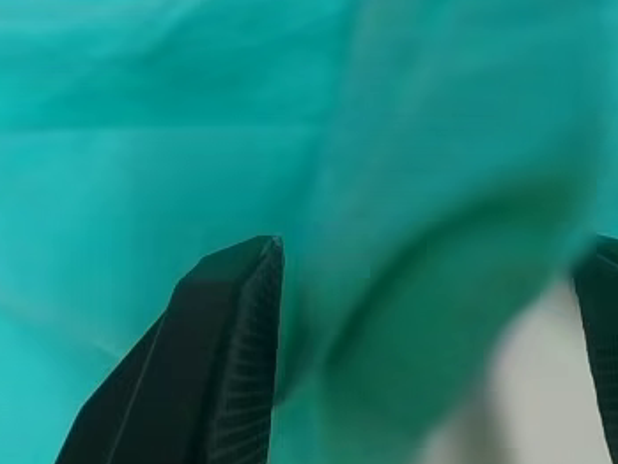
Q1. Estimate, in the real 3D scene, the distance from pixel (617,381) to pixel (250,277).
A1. ~4.6 cm

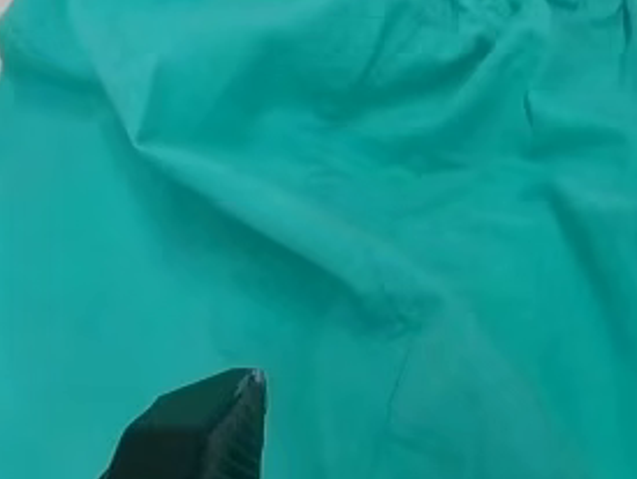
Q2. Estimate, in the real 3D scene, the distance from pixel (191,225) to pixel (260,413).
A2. ~12.6 cm

